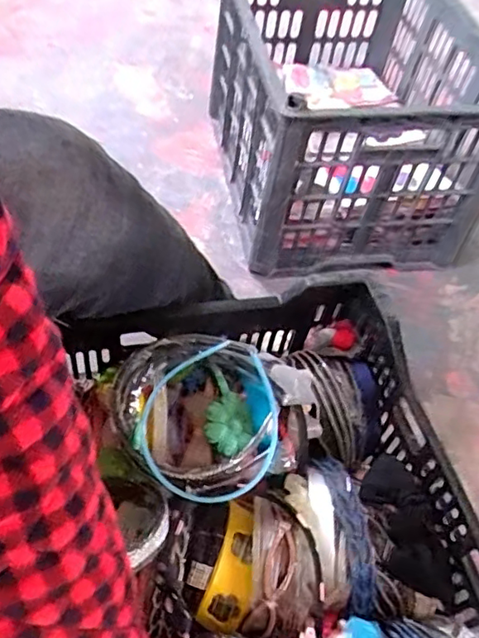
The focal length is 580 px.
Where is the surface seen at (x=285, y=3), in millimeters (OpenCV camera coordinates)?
(77, -572, 1152)

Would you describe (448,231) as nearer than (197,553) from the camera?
No

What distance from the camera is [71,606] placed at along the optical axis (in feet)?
0.80

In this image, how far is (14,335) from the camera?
0.21 meters

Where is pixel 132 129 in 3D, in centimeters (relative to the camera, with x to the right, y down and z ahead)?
(-22.4, -38.8, 123.5)

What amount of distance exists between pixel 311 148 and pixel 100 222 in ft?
2.12

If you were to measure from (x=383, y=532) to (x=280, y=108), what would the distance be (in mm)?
497

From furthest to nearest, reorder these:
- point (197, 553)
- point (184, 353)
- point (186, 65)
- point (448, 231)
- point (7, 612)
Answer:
point (186, 65) → point (448, 231) → point (184, 353) → point (197, 553) → point (7, 612)

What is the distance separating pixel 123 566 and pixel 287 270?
2.299 ft

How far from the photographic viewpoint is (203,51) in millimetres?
1428

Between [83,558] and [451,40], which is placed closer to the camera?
[83,558]

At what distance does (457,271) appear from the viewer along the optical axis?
970 millimetres

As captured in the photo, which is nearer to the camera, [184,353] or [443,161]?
[184,353]

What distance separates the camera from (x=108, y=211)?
0.40m

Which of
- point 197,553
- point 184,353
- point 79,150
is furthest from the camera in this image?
point 184,353

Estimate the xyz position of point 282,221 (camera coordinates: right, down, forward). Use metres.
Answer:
(0.059, -0.137, 0.873)

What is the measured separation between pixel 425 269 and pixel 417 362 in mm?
186

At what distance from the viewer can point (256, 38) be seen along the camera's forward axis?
902 millimetres

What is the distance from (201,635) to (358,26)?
1.15m

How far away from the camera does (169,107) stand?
4.151 ft

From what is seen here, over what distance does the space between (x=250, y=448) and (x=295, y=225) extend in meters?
0.47

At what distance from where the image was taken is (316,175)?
0.92 m

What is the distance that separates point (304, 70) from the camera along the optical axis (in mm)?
1124
